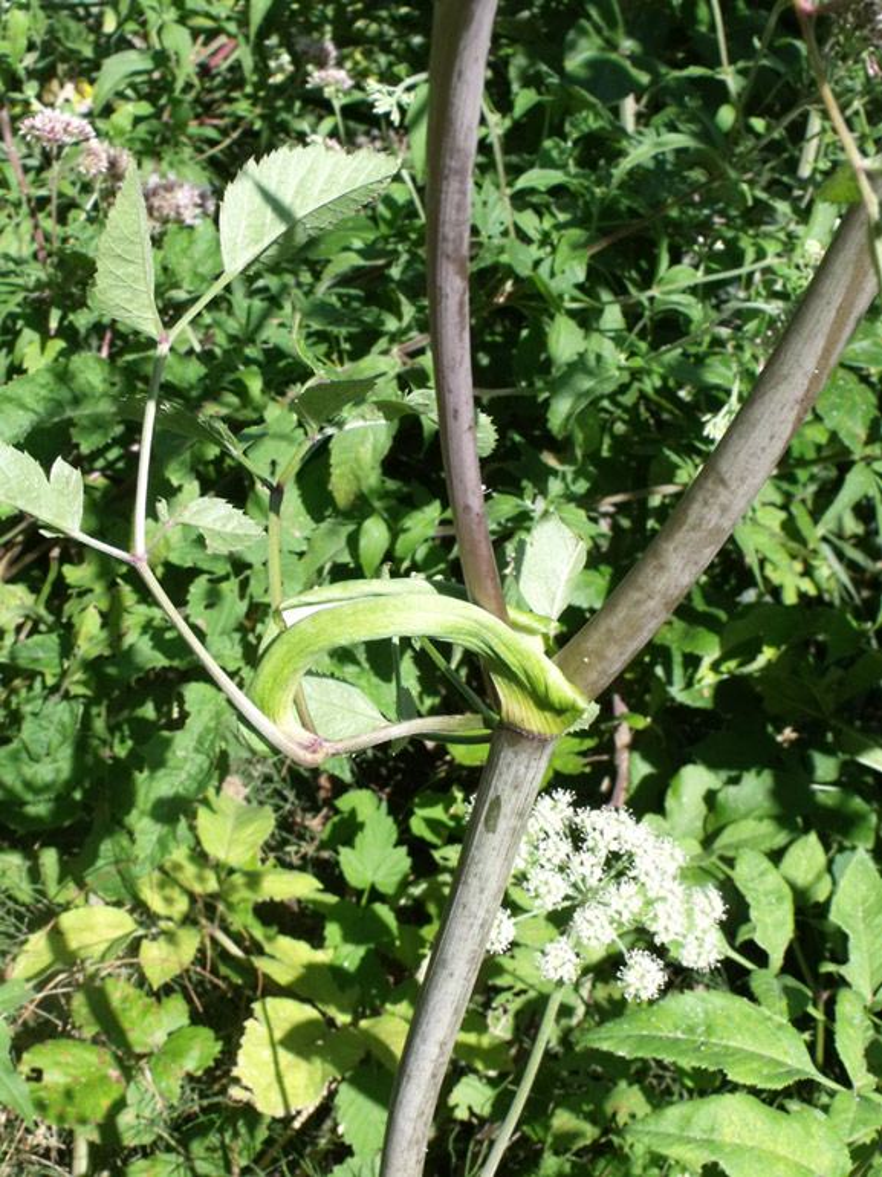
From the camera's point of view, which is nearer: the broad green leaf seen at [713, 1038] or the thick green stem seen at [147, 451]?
That's the thick green stem.
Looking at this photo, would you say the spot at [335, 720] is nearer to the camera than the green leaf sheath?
No
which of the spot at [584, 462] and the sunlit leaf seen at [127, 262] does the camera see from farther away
The spot at [584, 462] is farther.
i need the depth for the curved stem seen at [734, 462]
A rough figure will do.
Around 0.50 m.
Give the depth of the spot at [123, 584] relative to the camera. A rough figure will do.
I'd estimate 1.09 m.
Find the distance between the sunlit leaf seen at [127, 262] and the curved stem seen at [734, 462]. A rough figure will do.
Just about 0.21 m.
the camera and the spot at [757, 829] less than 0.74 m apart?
No
